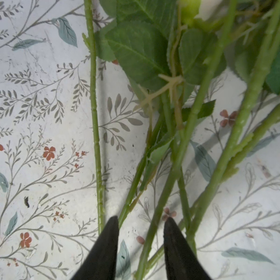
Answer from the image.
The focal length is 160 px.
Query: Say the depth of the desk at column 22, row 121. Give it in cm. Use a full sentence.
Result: The camera sees the desk at column 22, row 121 at a depth of 16.7 centimetres.
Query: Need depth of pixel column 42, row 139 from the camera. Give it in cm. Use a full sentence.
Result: The range from the camera to pixel column 42, row 139 is 16.1 centimetres.
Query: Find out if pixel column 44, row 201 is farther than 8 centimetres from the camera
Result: yes
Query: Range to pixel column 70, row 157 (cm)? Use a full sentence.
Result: Measured from the camera, pixel column 70, row 157 is 15.4 centimetres away.
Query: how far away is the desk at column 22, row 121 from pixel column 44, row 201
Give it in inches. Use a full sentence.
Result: The distance of pixel column 44, row 201 from the desk at column 22, row 121 is about 3.2 inches.
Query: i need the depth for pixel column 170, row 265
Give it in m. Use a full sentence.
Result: Measured from the camera, pixel column 170, row 265 is 0.086 metres away.
